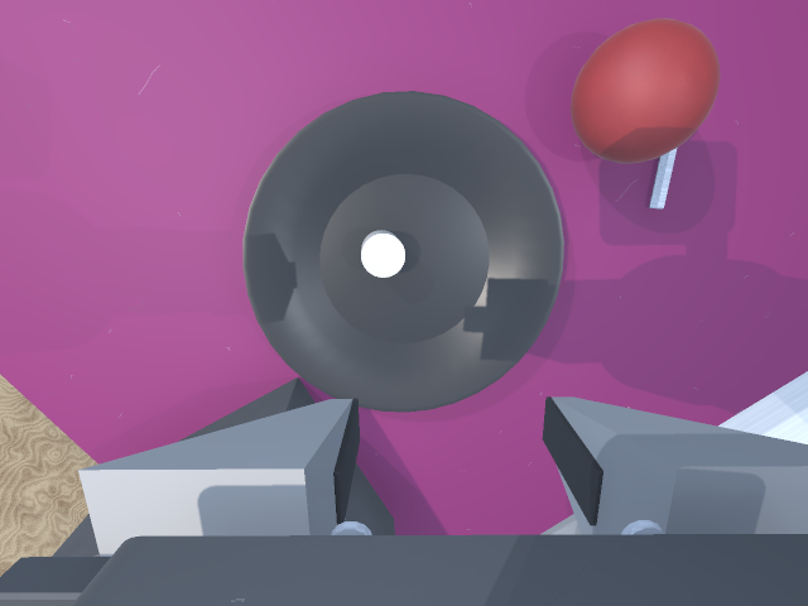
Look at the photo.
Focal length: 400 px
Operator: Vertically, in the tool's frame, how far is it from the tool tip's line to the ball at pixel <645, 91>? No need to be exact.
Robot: 0.10 meters up
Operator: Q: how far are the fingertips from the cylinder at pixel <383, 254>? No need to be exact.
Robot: roughly 0.14 meters
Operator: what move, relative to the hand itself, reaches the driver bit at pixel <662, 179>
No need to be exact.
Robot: 0.15 meters right / 0.06 meters up / 0.17 meters forward
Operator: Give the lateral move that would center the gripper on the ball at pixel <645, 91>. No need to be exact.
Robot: 0.10 meters right
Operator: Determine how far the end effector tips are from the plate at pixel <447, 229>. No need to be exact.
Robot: roughly 0.17 meters
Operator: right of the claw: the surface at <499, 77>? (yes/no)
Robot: yes
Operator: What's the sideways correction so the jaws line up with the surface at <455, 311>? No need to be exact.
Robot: 0.02 meters right
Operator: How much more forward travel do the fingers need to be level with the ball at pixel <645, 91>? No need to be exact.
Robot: roughly 0.11 meters
